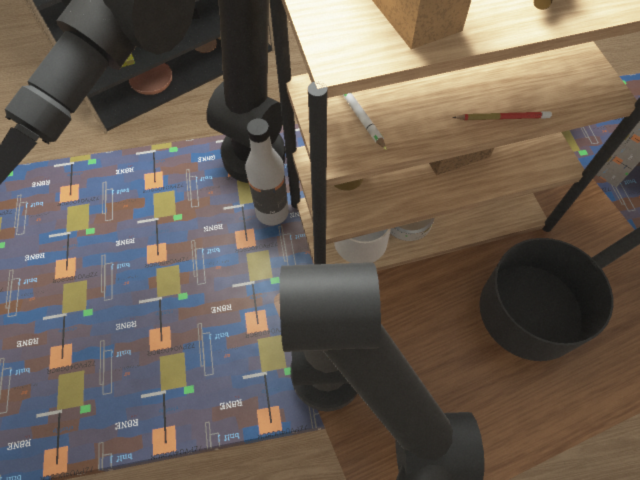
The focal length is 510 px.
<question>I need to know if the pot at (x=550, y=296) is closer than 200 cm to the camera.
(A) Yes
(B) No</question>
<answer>A</answer>
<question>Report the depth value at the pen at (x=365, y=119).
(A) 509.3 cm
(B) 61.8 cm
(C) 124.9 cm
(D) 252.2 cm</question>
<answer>B</answer>
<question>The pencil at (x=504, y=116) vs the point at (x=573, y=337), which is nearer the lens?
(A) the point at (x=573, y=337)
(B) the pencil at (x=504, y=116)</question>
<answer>B</answer>
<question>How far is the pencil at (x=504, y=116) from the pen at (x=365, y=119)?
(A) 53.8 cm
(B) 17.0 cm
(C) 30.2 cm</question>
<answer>B</answer>
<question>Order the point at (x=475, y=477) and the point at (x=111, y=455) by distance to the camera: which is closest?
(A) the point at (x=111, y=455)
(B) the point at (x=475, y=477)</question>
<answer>B</answer>
